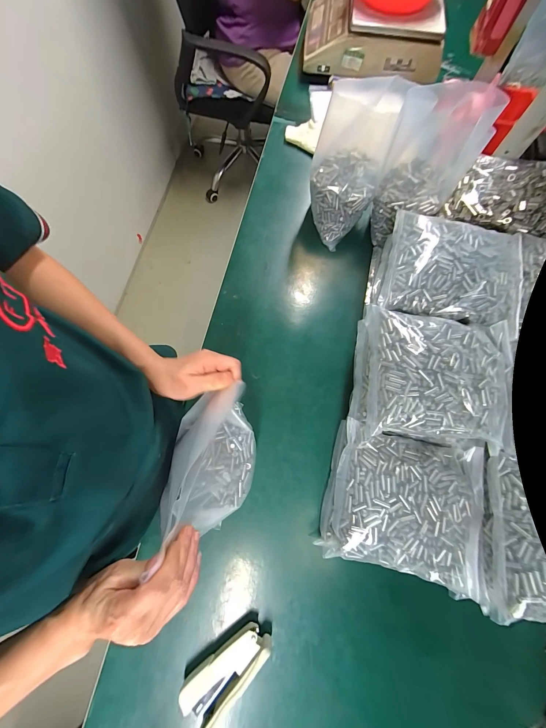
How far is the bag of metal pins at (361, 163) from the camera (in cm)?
47.5
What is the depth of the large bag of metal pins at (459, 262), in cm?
41.2
